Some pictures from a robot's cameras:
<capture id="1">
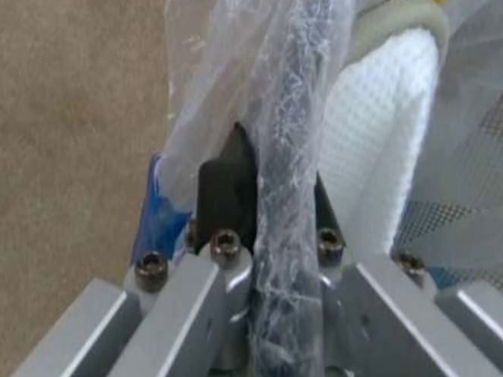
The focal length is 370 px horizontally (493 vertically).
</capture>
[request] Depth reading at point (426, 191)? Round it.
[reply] 0.24 metres
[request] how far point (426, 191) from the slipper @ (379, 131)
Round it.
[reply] 0.12 metres
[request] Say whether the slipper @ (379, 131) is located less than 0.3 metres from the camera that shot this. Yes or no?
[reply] yes
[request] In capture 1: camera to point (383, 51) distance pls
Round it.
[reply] 0.13 metres
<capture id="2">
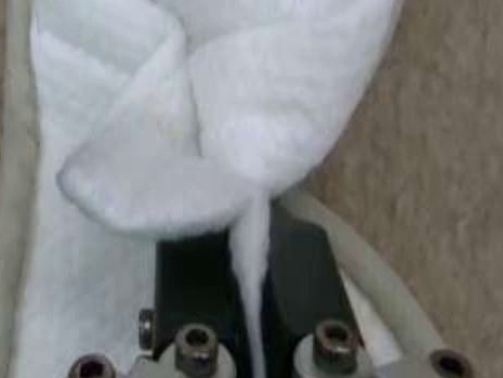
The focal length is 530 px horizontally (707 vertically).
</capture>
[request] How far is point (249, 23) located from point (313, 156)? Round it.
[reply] 0.03 metres
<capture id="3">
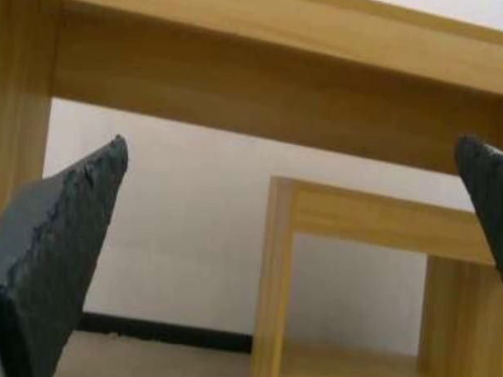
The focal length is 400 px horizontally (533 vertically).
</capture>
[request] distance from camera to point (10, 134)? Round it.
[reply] 0.87 metres
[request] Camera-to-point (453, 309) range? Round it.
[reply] 1.14 metres
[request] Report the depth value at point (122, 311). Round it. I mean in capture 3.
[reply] 1.33 metres
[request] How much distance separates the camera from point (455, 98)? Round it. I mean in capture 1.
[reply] 0.20 metres
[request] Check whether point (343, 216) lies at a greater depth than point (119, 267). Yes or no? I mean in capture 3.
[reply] no
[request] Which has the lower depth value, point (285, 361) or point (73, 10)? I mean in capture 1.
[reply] point (285, 361)
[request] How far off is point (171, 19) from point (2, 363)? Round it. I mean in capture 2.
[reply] 0.08 metres
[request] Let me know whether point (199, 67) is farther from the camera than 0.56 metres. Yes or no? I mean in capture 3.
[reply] yes
